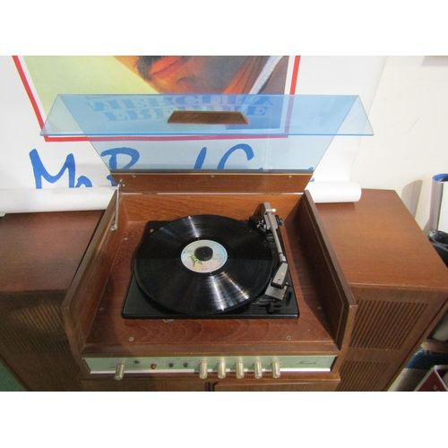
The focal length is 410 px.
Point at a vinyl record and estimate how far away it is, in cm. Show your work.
Position in the image: (202, 265)
Endpoints: (134, 267), (272, 262)
Span in pixels = √((272 - 134)² + (267 - 262)²) = 138 px
Physical span ≈ 29.9 cm
Depth = focal length · physical span / span in pixels = 410 · 29.9 / 138 = 88.8 cm
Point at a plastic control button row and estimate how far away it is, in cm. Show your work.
Position in the image: (239, 370)
Endpoints: (199, 370), (280, 370)
Span in pixels = 280 - 199 = 81 px
Physical span ≈ 15.4 cm
Depth = focal length · physical span / span in pixels = 410 · 15.4 / 81 = 78.0 cm
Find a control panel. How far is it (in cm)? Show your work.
Position in the image: (211, 365)
Endpoints: (88, 365), (331, 363)
Span in pixels = √((331 - 88)² + (365 - 363)²) = 243 px
Physical span ≈ 47.7 cm
Depth = focal length · physical span / span in pixels = 410 · 47.7 / 243 = 80.5 cm
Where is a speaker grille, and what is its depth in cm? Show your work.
Position in the image: (384, 323)
Endpoints: (351, 337), (426, 306)
Span in pixels = √((426 - 351)² + (337 - 306)²) = 81 px
Physical span ≈ 19.2 cm
Depth = focal length · physical span / span in pixels = 410 · 19.2 / 81 = 97.2 cm
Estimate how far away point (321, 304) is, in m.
0.857
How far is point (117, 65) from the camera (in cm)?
96.6
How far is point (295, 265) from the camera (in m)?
0.939
